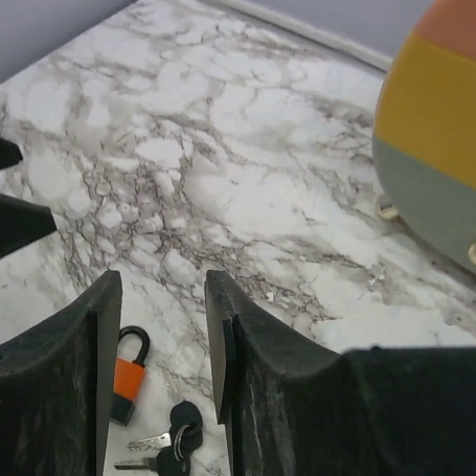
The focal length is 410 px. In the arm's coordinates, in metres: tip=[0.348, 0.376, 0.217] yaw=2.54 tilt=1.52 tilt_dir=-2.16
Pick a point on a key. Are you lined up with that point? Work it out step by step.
Key: at (184, 413)
Going straight down, the gripper lands at: (197, 404)
Gap right in the picture ~ -0.010 m
Gap up in the picture ~ -0.005 m
Picture right, in the arm's axes = (cos(yaw), sin(yaw)) = (cos(2.54), sin(2.54)) = (-0.824, 0.566)
Picture up, in the arm's axes = (-sin(yaw), cos(yaw)) = (-0.566, -0.824)
Move = gap right * picture right + gap up * picture up = -0.010 * (-0.824, 0.566) + (-0.005) * (-0.566, -0.824) = (0.011, -0.002) m
New position = tip + move = (0.348, 0.376) + (0.011, -0.002) = (0.359, 0.374) m
Length of the move = sqrt(0.011**2 + (-0.002)**2) = 0.011 m
Lined up (within 0.02 m)? 0.011 < 0.02, so yes
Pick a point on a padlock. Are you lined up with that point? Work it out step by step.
Padlock: at (129, 376)
Going straight down, the gripper lands at: (197, 404)
Gap right in the picture ~ -0.050 m
Gap up in the picture ~ 0.019 m
Picture right, in the arm's axes = (cos(yaw), sin(yaw)) = (cos(2.54), sin(2.54)) = (-0.824, 0.566)
Picture up, in the arm's axes = (-sin(yaw), cos(yaw)) = (-0.566, -0.824)
Move = gap right * picture right + gap up * picture up = -0.050 * (-0.824, 0.566) + 0.019 * (-0.566, -0.824) = (0.030, -0.044) m
New position = tip + move = (0.348, 0.376) + (0.030, -0.044) = (0.378, 0.332) m
Length of the move = sqrt(0.030**2 + (-0.044)**2) = 0.053 m
Lined up (within 0.02 m)? 0.053 >= 0.02, so no
